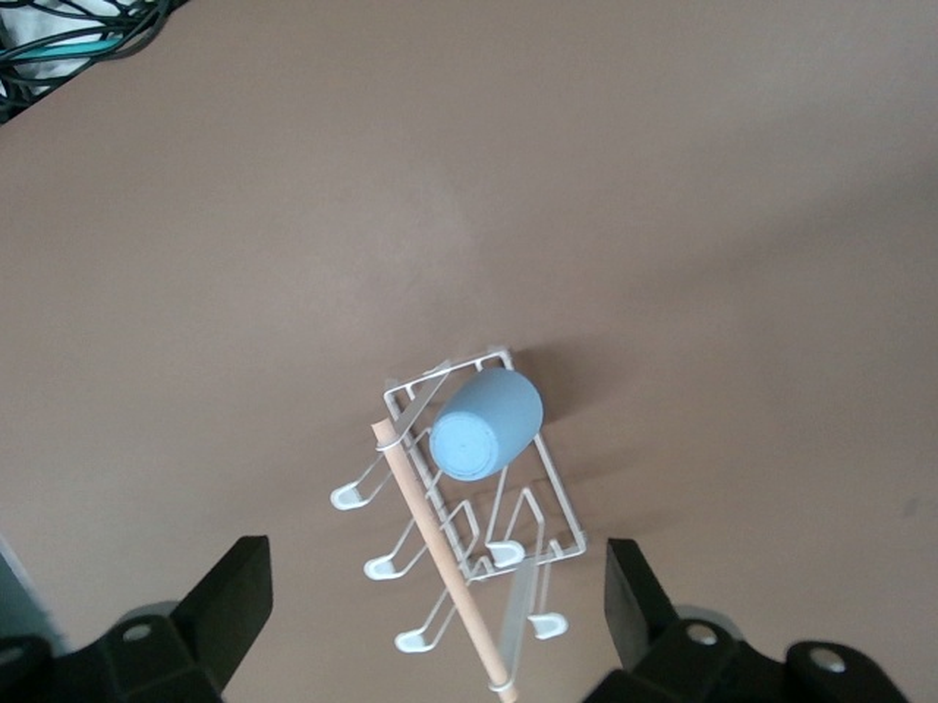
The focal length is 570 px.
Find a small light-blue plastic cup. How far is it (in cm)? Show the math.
Position in the image: (493, 416)
Edges: (455, 394), (517, 456)
Apparent size = √((517 − 455)² + (456 − 394)²) = 88 px
Real size ≈ 6.6 cm
Depth = focal length × real size ÷ apparent size = 570 × 6.6 ÷ 88 = 42.8 cm
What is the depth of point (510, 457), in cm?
42.5
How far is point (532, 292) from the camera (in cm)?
52.9
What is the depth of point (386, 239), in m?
0.543
